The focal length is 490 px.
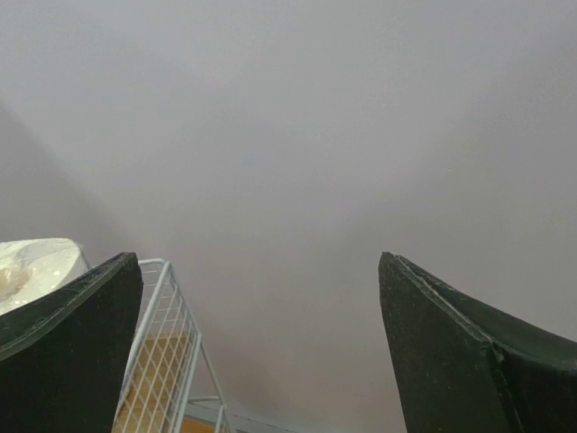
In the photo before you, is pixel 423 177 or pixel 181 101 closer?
pixel 423 177

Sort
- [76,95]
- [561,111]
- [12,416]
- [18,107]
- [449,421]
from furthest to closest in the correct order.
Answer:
1. [18,107]
2. [76,95]
3. [561,111]
4. [449,421]
5. [12,416]

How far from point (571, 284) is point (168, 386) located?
0.366 metres

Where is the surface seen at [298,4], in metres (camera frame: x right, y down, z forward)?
(0.008, -0.179, 0.411)

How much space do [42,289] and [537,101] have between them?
0.377m

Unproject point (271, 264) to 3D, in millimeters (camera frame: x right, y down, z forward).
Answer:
(-22, 57, 588)

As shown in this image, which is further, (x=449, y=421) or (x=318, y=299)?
(x=318, y=299)

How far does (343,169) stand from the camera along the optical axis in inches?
18.95

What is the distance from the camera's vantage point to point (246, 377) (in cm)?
73.5

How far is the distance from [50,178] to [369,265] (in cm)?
44.4

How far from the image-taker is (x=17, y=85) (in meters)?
0.580

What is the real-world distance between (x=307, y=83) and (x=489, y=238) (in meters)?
0.222

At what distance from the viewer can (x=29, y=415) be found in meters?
0.078

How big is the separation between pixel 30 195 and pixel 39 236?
0.260 feet

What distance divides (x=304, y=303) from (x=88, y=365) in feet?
1.667

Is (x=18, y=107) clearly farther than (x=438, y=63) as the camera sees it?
Yes

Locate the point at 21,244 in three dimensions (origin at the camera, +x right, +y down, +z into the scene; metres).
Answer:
(-0.181, 0.019, 0.320)

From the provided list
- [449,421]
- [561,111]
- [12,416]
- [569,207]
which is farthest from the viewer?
[569,207]

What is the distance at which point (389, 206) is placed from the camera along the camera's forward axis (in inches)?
19.09

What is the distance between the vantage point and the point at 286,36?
43.0cm

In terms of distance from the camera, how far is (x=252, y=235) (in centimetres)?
57.3

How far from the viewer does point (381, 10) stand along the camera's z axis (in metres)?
0.390

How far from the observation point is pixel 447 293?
108 millimetres
